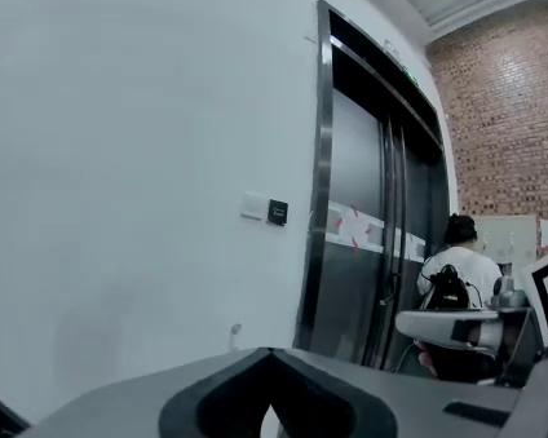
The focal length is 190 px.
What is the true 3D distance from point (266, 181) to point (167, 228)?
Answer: My estimate is 39.0 centimeters.
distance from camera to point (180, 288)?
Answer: Point (180, 288) sits about 53.9 centimeters away.
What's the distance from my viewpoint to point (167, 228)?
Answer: Around 55.0 centimeters.
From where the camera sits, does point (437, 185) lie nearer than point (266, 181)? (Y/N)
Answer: N.
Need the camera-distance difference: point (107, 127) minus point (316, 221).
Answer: Close to -31.1 centimeters.
